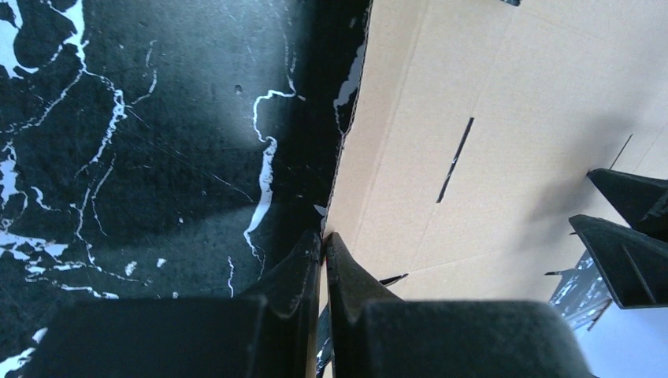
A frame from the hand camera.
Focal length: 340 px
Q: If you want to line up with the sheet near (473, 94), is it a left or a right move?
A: right
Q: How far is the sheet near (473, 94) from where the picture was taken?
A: about 19.3 cm
